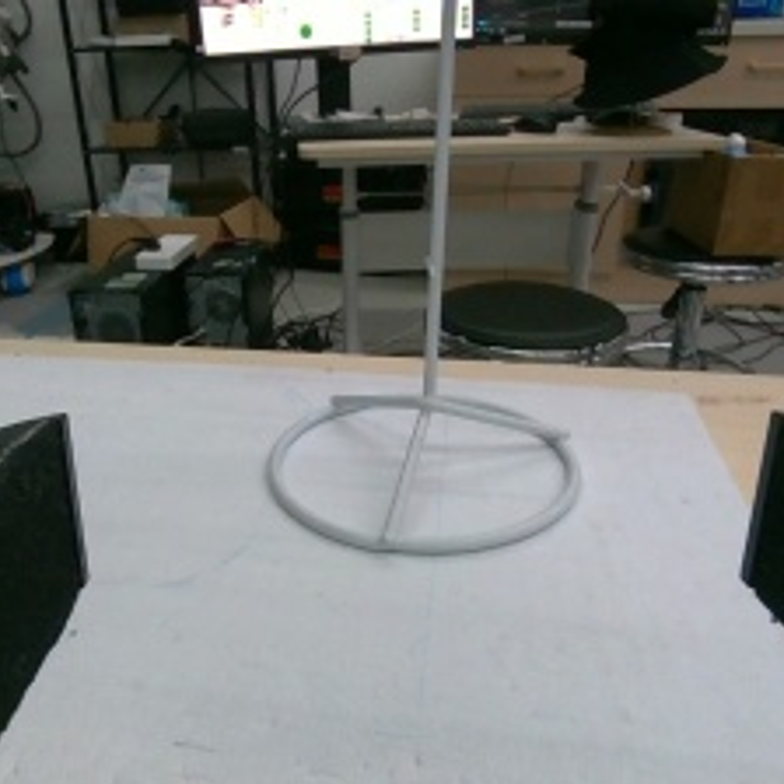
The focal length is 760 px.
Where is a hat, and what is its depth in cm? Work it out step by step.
Location: (645, 54)
Opposite edges: (583, 57), (701, 49)
Size in the image = √((701 − 583)² + (57 − 49)²) = 118 px
Actual size ≈ 20.8 cm
Distance = focal length × actual size ÷ size in the image = 760 × 20.8 ÷ 118 = 134.0 cm
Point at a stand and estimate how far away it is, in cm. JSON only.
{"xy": [428, 404], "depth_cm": 37.8}
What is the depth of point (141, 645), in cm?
24.4
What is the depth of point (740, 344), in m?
2.188
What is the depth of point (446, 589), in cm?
26.6
